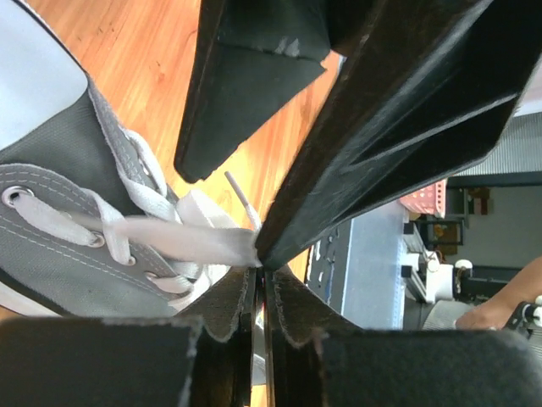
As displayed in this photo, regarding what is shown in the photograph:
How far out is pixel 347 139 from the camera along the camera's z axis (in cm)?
8.0

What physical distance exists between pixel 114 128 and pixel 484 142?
133 millimetres

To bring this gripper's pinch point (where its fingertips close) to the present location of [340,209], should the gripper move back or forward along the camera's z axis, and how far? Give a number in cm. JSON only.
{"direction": "back", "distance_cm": 4.1}

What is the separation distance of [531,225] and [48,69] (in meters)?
4.803

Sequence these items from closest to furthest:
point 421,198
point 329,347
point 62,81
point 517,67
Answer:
point 329,347
point 517,67
point 62,81
point 421,198

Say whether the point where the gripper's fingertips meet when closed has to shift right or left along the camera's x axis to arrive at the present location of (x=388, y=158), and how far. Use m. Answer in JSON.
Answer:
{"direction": "right", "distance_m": 0.038}

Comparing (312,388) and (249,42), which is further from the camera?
(249,42)

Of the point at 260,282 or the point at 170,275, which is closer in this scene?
the point at 260,282

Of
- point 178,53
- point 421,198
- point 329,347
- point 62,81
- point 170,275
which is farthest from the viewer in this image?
point 421,198

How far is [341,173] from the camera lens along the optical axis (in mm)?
90

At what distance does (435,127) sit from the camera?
0.305ft

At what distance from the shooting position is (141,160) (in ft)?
0.518

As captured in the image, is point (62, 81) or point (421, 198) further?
point (421, 198)

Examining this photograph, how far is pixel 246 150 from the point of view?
1.055ft

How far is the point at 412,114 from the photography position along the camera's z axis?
0.094 m

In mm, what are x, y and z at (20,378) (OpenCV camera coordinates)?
(-21, 15, 30)

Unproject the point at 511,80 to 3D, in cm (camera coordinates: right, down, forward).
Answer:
(6.1, -3.1, 9.3)

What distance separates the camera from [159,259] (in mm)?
153

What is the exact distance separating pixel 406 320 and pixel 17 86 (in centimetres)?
97.7

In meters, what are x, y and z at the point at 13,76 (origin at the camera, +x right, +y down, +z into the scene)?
(-0.086, -0.042, 0.119)

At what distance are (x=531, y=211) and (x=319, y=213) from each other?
15.914 feet

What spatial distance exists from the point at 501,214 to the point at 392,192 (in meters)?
4.788

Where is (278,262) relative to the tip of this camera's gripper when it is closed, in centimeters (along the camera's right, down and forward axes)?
(0.6, -0.1, -3.9)

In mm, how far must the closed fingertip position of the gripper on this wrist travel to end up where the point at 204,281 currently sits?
34

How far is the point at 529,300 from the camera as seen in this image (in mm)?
895

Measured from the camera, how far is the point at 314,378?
0.036 meters
